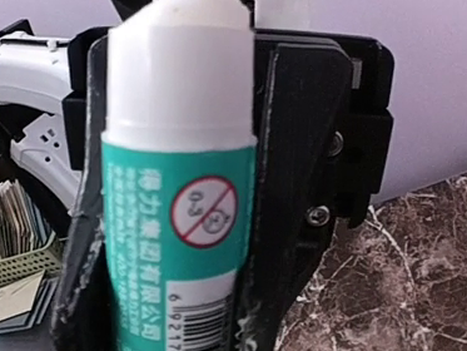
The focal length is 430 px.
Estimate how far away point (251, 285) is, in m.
0.062
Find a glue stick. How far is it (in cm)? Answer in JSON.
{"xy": [179, 142], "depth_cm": 5.4}
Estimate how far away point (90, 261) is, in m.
0.067
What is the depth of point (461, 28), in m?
0.455
